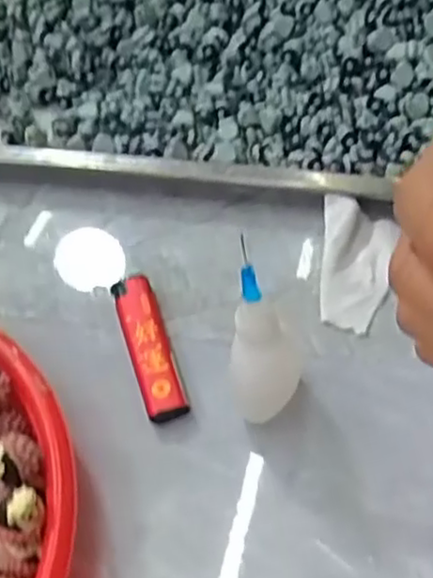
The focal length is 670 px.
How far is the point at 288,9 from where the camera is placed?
1.446 ft

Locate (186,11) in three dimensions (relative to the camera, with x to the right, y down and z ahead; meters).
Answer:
(-0.017, -0.169, 0.456)

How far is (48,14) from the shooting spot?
1.502 ft

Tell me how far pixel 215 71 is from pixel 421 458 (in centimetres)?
26.3

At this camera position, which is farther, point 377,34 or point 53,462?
point 377,34

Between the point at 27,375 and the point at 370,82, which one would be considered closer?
the point at 27,375

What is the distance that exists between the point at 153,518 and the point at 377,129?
0.769 feet

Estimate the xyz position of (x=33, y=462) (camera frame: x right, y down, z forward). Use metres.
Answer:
(-0.070, 0.067, 0.256)

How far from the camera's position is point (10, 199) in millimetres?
399

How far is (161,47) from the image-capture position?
45.1cm

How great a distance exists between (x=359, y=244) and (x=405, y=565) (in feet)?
0.518

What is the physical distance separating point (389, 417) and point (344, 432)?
0.021 m

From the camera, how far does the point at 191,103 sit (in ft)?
1.328

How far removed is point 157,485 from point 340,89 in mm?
241

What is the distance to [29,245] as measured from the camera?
0.371m

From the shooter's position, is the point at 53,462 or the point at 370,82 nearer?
the point at 53,462

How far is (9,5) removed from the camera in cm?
47.1

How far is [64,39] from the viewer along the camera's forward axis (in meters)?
0.441

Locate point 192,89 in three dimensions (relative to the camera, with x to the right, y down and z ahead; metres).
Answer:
(-0.013, -0.112, 0.413)

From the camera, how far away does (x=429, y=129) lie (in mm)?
362

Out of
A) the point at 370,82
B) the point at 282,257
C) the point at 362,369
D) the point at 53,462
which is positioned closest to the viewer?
the point at 53,462

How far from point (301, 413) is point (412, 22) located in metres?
0.267

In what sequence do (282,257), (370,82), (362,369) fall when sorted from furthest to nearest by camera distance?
1. (370,82)
2. (282,257)
3. (362,369)
